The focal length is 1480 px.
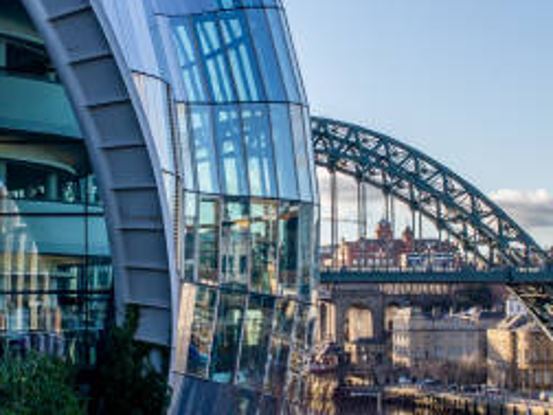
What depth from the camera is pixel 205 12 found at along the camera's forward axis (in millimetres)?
26453

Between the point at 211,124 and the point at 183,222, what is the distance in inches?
82.2

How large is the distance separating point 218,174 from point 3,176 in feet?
12.6

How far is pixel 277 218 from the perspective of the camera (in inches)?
1071

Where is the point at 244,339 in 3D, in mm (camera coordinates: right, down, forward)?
(-565, 2332, 26411)

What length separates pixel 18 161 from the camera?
26.4 metres

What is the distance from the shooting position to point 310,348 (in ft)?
96.0

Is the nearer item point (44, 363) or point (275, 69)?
point (44, 363)

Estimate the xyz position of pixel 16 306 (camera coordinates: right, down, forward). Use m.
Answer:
(-4.63, 1.76, 26.52)

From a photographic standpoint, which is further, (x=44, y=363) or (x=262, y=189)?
(x=262, y=189)

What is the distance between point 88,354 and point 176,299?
9.51 ft

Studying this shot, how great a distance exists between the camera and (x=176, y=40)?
2605 cm

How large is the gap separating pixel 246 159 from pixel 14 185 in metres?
4.17

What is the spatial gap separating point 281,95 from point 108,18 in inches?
190

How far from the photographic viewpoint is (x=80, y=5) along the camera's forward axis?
75.8 ft

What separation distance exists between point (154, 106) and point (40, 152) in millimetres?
3370

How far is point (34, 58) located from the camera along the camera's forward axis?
26.7m

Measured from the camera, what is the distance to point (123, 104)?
2362 centimetres

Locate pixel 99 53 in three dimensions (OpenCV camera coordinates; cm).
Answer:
(-278, -241, 2328)

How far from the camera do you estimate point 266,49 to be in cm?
2691
